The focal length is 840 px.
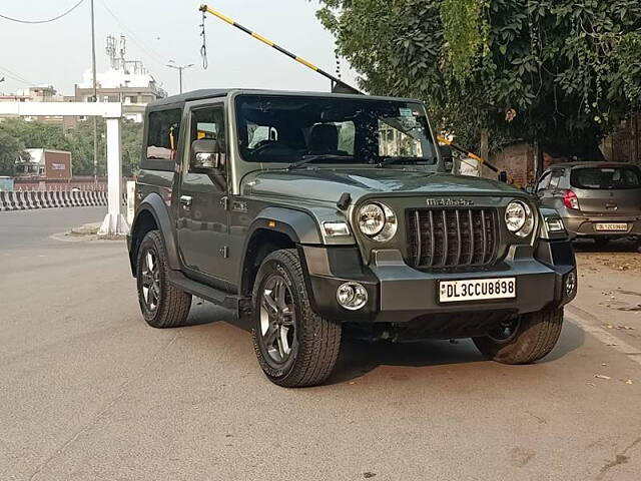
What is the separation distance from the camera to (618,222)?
13883mm

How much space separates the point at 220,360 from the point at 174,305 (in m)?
1.29

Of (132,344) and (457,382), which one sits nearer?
(457,382)

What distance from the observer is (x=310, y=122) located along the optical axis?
6426 millimetres

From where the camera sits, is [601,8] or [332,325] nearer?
[332,325]

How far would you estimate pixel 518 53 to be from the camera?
44.2ft

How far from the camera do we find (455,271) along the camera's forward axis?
5109mm

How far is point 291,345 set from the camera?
17.6 feet

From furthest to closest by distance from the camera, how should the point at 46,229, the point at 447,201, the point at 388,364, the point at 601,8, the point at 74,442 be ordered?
the point at 46,229
the point at 601,8
the point at 388,364
the point at 447,201
the point at 74,442

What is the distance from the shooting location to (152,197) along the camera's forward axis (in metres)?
7.67

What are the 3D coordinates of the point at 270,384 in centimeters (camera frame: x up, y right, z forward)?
(-95, -33, 556)

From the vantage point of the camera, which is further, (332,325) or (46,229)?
(46,229)

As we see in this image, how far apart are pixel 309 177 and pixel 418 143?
141cm

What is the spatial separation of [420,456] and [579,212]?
420 inches

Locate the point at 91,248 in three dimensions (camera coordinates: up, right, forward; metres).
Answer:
(-0.16, -4.74, 17.50)

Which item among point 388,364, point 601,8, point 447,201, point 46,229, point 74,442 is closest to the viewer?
point 74,442

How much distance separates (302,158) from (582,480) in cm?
326

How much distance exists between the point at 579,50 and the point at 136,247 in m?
7.96

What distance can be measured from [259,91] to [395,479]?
3544mm

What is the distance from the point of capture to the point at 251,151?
245 inches

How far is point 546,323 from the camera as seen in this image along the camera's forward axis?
18.7ft

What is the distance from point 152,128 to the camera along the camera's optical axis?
8086 mm

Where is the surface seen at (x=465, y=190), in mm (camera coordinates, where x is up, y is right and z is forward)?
(309, 902, 5266)
